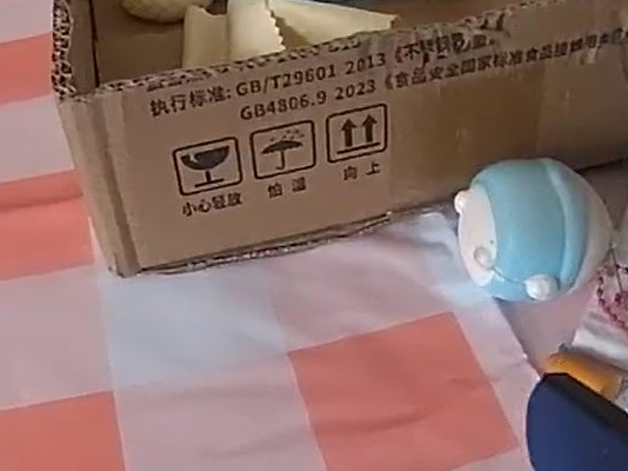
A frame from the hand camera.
If the robot picked up the cardboard box at <306, 144>, would it need to carry it left or right to reach the light blue soft toy?
right
Tell me whether the light blue soft toy needs to go down or up in the image to reach the cardboard box at <306, 144>.
up
Is the light blue soft toy too wide for a 3.4 cm grip? (yes/no)
yes
